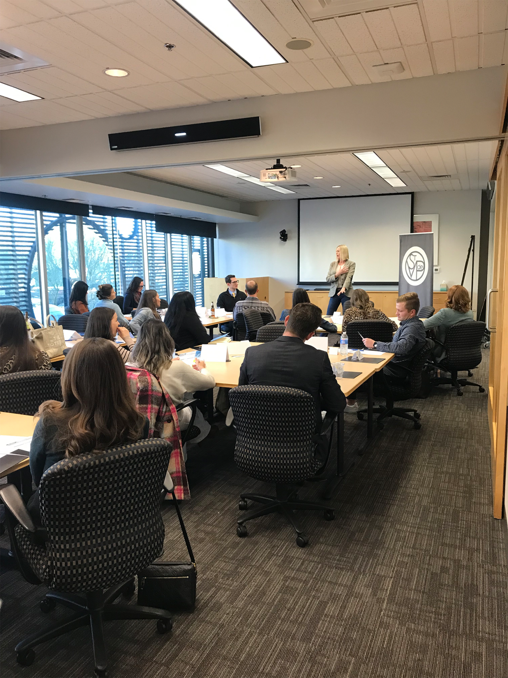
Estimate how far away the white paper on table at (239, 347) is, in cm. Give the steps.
Edge pixels: (227, 345), (251, 345)
Physical size: about 23.0 cm
Size in pixels = 251 - 227 = 24 px
Focal length: about 510 px
Distance from the camera = focal length * physical size / size in pixels = 510 * 23.0 / 24 = 488.8 cm
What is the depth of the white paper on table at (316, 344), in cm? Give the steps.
Edge pixels: (304, 342), (327, 347)
Physical size: about 22.5 cm
Size in pixels = sqrt((327 - 304)^2 + (347 - 342)^2) = 24 px
Distance from the camera = focal length * physical size / size in pixels = 510 * 22.5 / 24 = 478.1 cm
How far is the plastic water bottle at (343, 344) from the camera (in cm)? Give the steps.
Edge pixels: (344, 331), (343, 354)
Physical size: about 20.8 cm
Size in pixels = sqrt((344 - 343)^2 + (354 - 331)^2) = 23 px
Distance from the camera = focal length * physical size / size in pixels = 510 * 20.8 / 23 = 461.2 cm
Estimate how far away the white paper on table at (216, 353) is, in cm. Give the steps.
Edge pixels: (200, 353), (228, 352)
Physical size: about 23.7 cm
Size in pixels = sqrt((228 - 200)^2 + (353 - 352)^2) = 28 px
Distance from the camera = focal length * physical size / size in pixels = 510 * 23.7 / 28 = 431.7 cm
